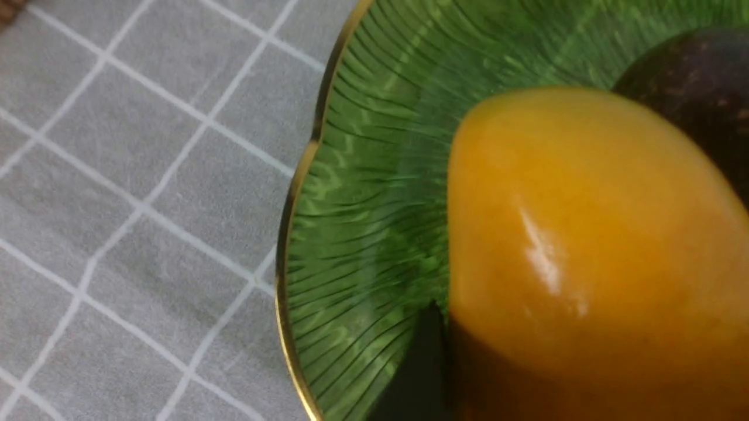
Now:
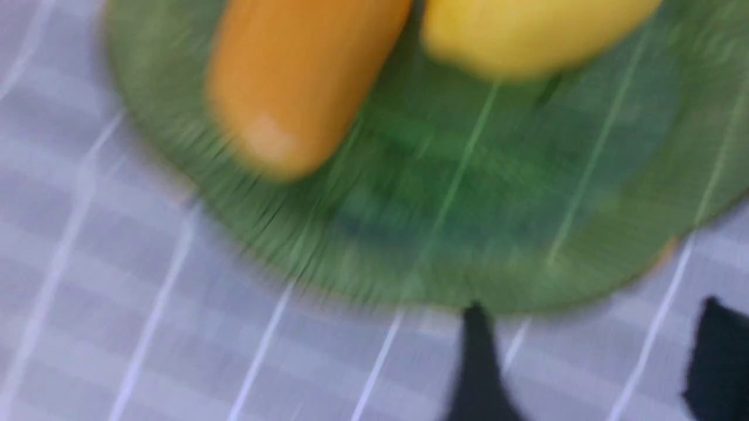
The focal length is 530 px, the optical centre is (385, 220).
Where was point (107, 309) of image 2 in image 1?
out of view
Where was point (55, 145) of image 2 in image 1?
[160, 309]
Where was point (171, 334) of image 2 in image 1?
out of view
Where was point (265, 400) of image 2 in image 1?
out of view
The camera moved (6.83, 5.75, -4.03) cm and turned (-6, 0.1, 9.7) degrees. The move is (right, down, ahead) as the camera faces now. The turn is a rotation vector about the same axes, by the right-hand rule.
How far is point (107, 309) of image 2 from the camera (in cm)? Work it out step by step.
Match in image 1: out of view, so can't triangulate
Depth ≈ 23.1 cm
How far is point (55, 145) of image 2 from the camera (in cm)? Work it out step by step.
Match in image 1: (160, 309)
Lens distortion: small
Without the rotation = (160, 309) rotated by (6, -0.1, -9.7) degrees = (176, 289)
Disparity in y = 289 - 145 = 144 px
Pixels from centre = 289 - 220 = 69 px
Depth = (focal length × move down - pixels from centre × move ahead) / disparity = (530 × 5.75 - 69 × (-4.03)) / 144 = (3047.5 - (-278.07)) / 144 = 3325.57 / 144 = 23.1 cm
